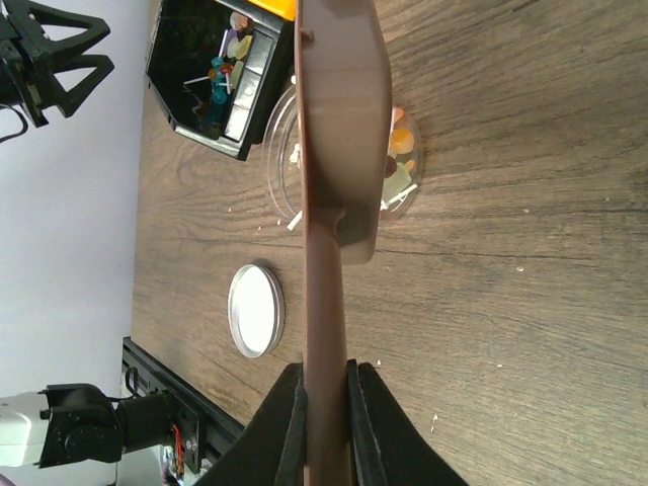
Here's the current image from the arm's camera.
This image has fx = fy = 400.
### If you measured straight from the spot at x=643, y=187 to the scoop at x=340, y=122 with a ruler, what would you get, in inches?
5.3

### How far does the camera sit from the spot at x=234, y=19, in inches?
16.6

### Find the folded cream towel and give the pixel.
not in view

